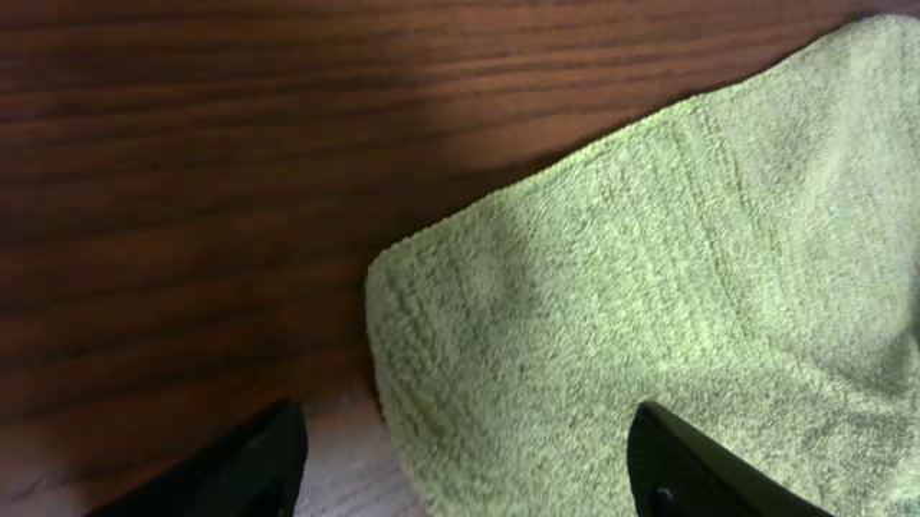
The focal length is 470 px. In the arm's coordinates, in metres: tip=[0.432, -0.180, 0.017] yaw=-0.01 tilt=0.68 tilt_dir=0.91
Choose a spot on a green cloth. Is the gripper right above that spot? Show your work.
Green cloth: pixel (682, 275)
Going straight down, the gripper lands at: (411, 397)
Offset right in the image ≈ 0.097 m
Offset up in the image ≈ 0.034 m
Image right, in the arm's axes = (cos(yaw), sin(yaw)) = (cos(-0.01), sin(-0.01)) = (1.000, -0.010)
Image up, in the arm's axes = (-sin(yaw), cos(yaw)) = (0.010, 1.000)
Move = offset right × image right + offset up × image up = 0.097 × (1.000, -0.010) + 0.034 × (0.010, 1.000) = (0.097, 0.033) m
Target = tip + move = (0.432, -0.180) + (0.097, 0.033) = (0.529, -0.147) m
Length of the move = √(0.097² + 0.033²) = 0.102 m
Lined up (within 0.02 m)? 0.102 ≥ 0.02, so no
